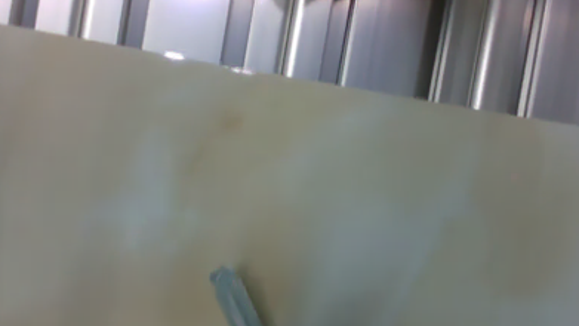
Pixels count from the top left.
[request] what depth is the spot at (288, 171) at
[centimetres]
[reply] 26.5
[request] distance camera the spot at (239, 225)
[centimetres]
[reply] 26.2
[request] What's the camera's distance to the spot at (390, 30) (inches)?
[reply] 10.8
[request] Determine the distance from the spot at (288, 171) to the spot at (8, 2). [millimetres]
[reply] 123
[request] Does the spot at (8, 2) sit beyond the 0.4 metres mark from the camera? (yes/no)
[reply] No
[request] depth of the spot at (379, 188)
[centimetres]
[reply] 27.1
